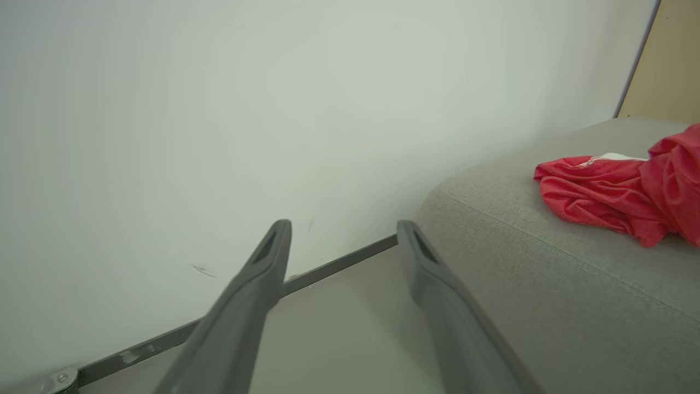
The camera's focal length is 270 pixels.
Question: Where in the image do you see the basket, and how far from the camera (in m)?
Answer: no basket in this image

Question: Give the pixel coordinates of the clothing.
Answer: column 617, row 197

